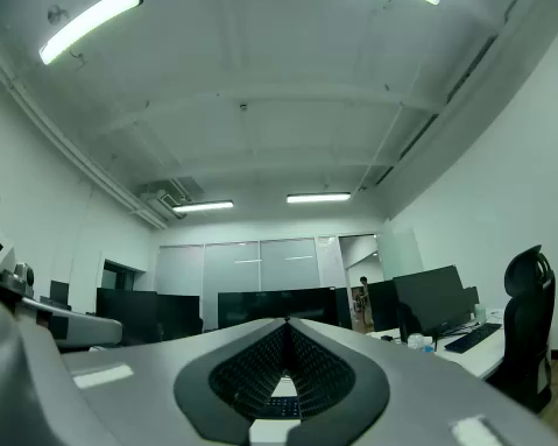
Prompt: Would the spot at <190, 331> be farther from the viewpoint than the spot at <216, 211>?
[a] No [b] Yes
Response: a

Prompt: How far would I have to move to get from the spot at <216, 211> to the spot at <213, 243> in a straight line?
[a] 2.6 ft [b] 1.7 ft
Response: a

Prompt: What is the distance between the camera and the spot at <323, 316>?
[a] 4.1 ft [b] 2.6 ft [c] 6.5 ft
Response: b

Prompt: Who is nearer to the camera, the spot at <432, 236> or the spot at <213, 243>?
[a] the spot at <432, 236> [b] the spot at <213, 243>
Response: a

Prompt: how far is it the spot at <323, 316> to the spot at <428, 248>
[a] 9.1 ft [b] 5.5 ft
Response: a

